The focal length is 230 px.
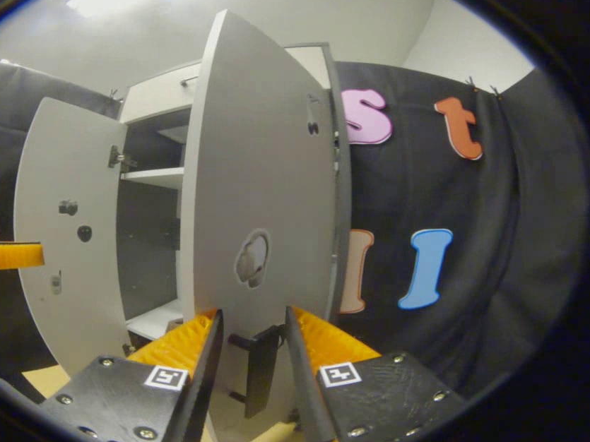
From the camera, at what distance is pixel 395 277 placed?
2.108 ft

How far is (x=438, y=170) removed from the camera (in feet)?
1.939

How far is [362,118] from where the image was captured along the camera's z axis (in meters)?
0.613

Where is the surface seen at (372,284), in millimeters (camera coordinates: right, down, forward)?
(247, 218, 654)

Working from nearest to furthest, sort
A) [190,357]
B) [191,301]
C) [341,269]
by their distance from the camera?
[190,357] → [191,301] → [341,269]

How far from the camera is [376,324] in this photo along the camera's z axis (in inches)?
26.27

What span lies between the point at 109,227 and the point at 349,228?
50.2 cm

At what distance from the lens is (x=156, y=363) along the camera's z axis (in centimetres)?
6.4

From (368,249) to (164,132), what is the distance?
711mm

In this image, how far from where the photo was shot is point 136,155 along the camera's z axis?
462 millimetres

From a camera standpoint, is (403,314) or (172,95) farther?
(403,314)

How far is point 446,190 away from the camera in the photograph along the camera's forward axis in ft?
1.942

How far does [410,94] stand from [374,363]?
845 millimetres

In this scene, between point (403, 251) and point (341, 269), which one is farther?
point (403, 251)

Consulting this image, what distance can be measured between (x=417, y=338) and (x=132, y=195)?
1.068 metres

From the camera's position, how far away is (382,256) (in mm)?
642

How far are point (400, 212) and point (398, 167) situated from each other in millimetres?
148

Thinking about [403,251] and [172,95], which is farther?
[403,251]

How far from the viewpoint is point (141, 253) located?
522 millimetres

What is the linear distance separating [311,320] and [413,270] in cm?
63.4

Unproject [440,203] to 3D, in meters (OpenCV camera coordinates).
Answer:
(0.455, -0.055, 0.599)

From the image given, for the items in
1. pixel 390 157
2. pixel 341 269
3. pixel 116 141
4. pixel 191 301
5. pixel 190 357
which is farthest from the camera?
pixel 390 157

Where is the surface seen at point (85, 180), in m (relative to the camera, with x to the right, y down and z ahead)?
(-0.422, -0.095, 0.309)
